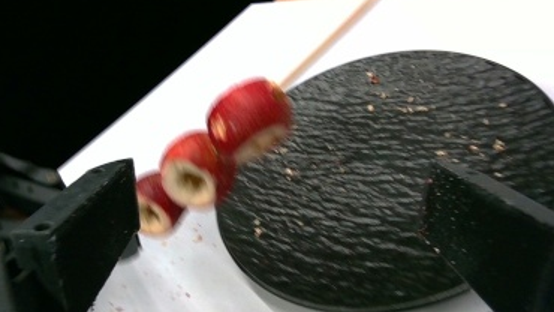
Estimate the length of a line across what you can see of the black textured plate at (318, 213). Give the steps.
Physical size: about 19.5 cm
Edge pixels: (267, 289), (510, 70)
Size in the image = sqrt((510 - 267)^2 + (289 - 70)^2) = 327 px
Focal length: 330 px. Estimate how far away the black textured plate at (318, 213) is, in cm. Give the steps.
Distance = focal length * physical size / size in the image = 330 * 19.5 / 327 = 19.7 cm
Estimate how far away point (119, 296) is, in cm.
25.8
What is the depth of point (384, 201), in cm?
19.2
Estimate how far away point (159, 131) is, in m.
0.430
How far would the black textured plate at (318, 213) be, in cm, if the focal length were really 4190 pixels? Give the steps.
Distance = focal length * physical size / size in the image = 4190 * 19.5 / 327 = 249.9 cm
